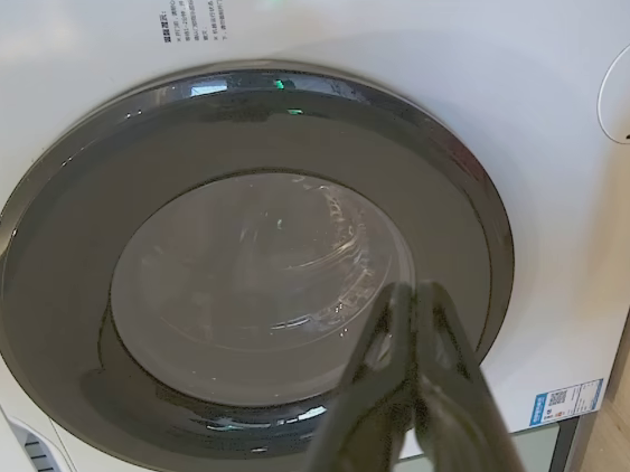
camera distance the spot at pixel 613,318 minus the white washing machine at 65,74 (inches): 8.6
camera distance the spot at pixel 232,406 minus the spot at pixel 453,25 (inches): 7.9
the spot at pixel 515,291 depth (inches): 23.9
3D dist the spot at pixel 535,10 to the spot at pixel 453,25 (inches): 3.0
camera-to-spot at pixel 535,10 distance (inches): 17.6
